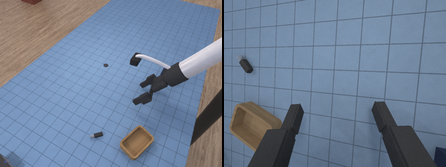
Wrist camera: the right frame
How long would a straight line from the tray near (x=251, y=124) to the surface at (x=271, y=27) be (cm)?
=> 23.4
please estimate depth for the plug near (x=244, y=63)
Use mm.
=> 211
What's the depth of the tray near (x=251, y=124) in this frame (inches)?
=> 8.8
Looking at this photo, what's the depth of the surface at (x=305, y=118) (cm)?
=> 19.2
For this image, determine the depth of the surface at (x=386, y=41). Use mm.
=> 151
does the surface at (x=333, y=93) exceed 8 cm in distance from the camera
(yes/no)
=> Yes
